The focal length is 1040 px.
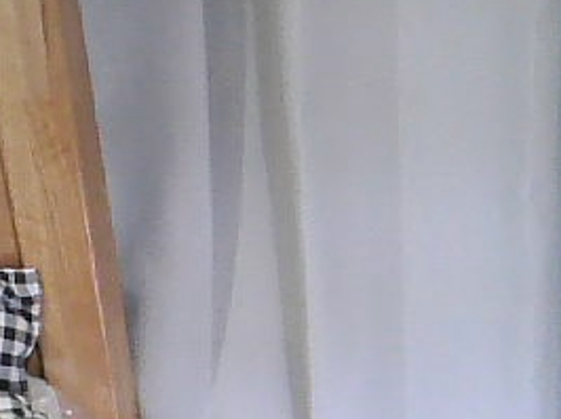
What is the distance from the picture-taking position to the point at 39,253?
0.895 m

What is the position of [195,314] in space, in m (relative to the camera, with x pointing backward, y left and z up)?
(-1.015, 0.081, -0.102)

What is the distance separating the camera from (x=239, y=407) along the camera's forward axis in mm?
1021

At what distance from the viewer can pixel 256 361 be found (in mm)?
1008

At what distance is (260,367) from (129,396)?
0.125 m

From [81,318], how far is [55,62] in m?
0.224

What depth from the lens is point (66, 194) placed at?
2.853 feet

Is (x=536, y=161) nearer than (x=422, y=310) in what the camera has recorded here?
Yes

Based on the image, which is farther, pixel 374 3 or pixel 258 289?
pixel 258 289

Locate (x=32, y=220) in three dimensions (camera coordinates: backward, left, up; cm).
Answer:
(-88.2, 20.0, -1.0)

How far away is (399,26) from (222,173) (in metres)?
0.215

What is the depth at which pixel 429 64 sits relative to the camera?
910 mm

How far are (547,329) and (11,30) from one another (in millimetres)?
544

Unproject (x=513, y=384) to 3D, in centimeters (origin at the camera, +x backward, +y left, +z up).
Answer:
(-99.6, -22.8, -17.1)

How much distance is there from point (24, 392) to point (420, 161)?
1.300 ft

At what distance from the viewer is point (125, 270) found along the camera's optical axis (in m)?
1.001

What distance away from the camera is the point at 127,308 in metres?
1.007

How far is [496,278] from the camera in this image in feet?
3.166

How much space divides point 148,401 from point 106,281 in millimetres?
159

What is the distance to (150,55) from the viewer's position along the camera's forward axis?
3.141 ft

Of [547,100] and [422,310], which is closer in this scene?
[547,100]
